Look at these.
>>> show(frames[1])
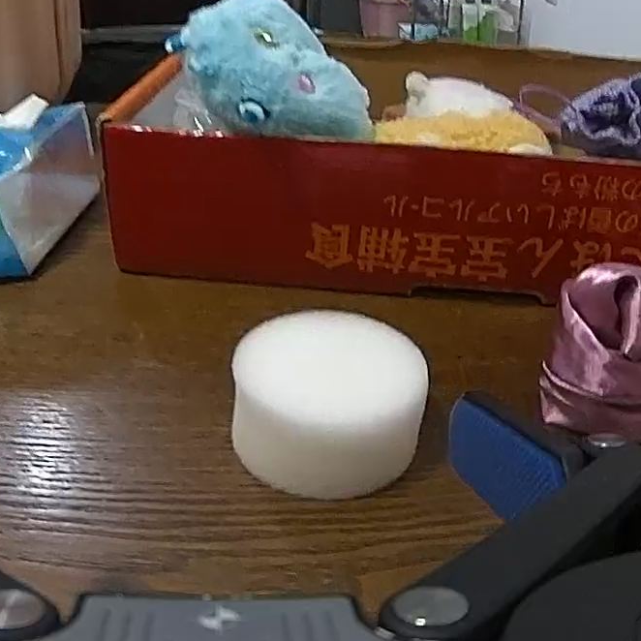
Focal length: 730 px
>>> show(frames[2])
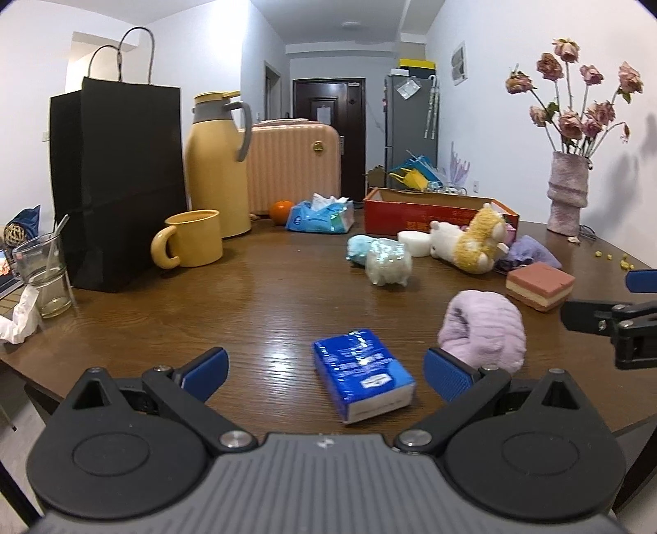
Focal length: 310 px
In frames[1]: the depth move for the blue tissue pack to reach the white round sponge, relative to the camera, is closer
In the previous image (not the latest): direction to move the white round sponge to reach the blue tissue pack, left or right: left
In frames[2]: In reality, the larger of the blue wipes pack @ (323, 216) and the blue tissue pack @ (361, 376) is the blue wipes pack.
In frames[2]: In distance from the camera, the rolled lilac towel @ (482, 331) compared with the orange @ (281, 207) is closer.
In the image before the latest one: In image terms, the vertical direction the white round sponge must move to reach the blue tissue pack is up.
